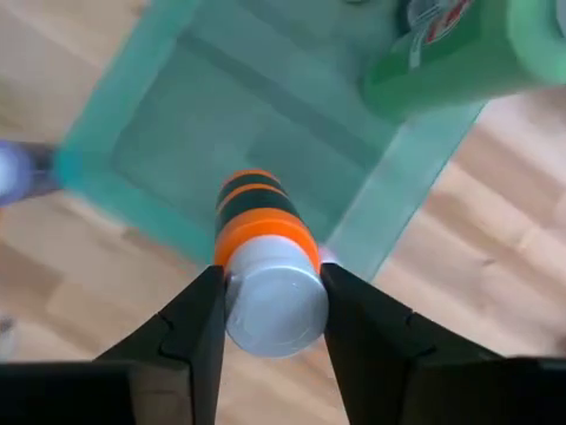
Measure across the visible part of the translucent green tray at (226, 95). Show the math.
Physical size ≈ 23.5 cm
Edge pixels: (132, 34), (416, 207)
Apparent size = √((416 - 132)² + (207 - 34)²) = 333 px
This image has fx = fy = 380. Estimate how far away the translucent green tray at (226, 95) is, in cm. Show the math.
Depth = focal length × physical size / apparent size = 380 × 23.5 / 333 = 26.8 cm
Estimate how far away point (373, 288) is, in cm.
8.7
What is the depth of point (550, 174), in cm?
29.3
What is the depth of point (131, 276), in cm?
27.0
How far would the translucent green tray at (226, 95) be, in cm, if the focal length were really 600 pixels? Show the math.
Depth = focal length × physical size / apparent size = 600 × 23.5 / 333 = 42.3 cm
